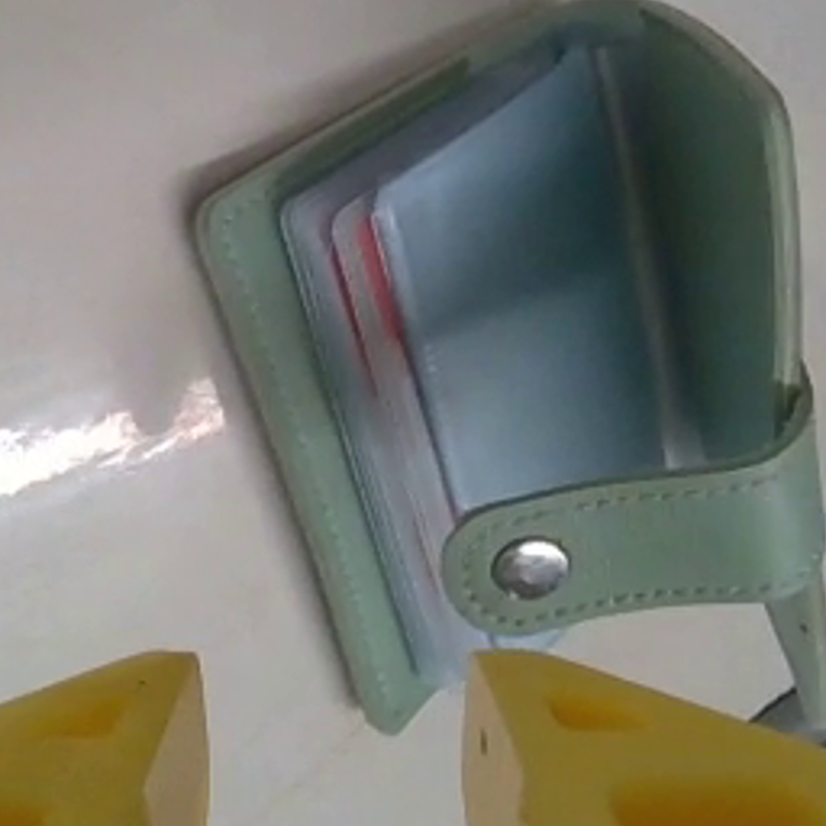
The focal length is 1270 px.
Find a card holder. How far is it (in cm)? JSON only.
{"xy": [566, 201], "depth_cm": 20.8}
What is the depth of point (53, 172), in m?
0.169
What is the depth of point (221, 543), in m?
0.198
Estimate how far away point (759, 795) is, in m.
0.070
